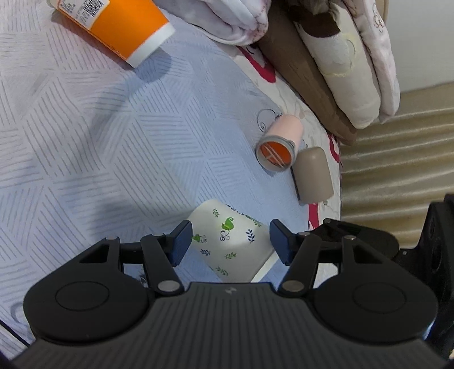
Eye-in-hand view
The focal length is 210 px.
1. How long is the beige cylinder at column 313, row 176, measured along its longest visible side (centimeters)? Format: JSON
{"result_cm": 10.8}
